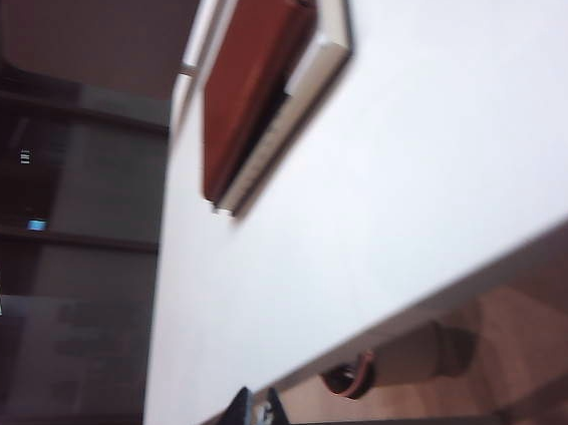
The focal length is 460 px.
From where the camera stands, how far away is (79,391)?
2.602m

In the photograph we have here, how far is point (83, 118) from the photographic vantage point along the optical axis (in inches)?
137.05

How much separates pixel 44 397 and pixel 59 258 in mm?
829

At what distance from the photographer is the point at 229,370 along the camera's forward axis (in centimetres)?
41.9

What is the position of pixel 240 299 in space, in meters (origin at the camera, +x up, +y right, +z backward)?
(-0.080, -0.040, -0.423)

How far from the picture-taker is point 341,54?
0.947 feet

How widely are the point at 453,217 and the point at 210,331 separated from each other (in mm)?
377

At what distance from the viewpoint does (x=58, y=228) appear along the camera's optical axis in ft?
9.907

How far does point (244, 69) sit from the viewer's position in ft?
1.168

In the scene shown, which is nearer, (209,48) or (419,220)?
(419,220)

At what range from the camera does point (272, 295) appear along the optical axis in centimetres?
35.0

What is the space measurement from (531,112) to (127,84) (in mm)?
949

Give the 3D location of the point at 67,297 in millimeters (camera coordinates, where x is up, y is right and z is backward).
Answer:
(-516, -1314, -2829)

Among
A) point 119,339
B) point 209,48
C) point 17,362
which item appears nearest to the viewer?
point 209,48

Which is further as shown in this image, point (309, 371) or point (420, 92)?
point (309, 371)

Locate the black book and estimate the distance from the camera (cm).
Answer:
(296,96), 32.0 cm

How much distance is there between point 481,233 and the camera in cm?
16.8

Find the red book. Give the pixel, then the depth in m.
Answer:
(253, 77), 0.330 m

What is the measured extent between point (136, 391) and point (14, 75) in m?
2.428
